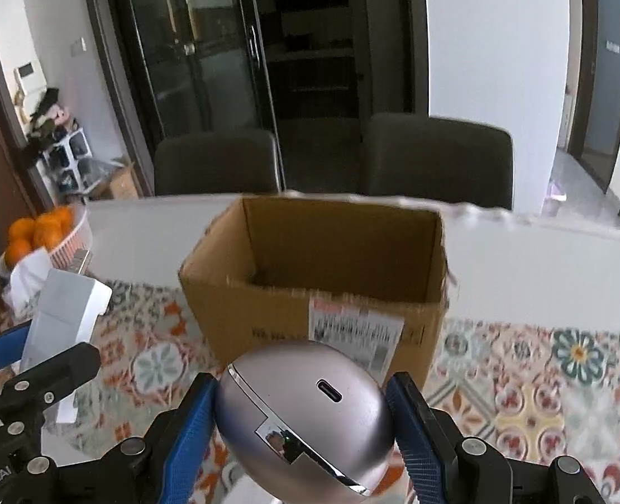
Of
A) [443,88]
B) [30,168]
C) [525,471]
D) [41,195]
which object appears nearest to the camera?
[525,471]

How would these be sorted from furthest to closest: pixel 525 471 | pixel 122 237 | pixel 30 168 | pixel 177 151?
pixel 30 168 → pixel 177 151 → pixel 122 237 → pixel 525 471

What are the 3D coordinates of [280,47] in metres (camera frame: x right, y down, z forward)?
(-0.272, -2.032, 2.972)

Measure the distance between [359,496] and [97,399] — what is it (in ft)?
1.386

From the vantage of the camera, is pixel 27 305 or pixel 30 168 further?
pixel 30 168

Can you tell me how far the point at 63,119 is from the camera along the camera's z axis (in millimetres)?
1558

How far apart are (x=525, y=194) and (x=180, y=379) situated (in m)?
1.596

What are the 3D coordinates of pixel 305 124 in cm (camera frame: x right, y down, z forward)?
(-4.3, -131.3, 338.6)

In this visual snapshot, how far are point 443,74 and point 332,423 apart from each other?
1.414 m

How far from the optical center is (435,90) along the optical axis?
121.5cm

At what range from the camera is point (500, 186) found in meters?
0.718

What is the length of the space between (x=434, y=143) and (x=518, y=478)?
0.797m

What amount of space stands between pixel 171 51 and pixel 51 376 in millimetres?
1820

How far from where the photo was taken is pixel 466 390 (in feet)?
1.090

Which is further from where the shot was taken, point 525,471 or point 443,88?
point 443,88

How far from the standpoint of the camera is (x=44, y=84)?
1.489 meters

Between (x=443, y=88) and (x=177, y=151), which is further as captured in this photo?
(x=443, y=88)

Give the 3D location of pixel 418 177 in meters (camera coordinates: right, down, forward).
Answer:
(0.257, -0.180, 0.782)

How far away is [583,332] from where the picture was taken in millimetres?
362

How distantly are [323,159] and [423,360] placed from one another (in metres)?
2.495

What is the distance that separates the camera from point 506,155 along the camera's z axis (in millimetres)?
696

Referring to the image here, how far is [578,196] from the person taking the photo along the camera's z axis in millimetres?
2058

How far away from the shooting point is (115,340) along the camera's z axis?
0.445 m
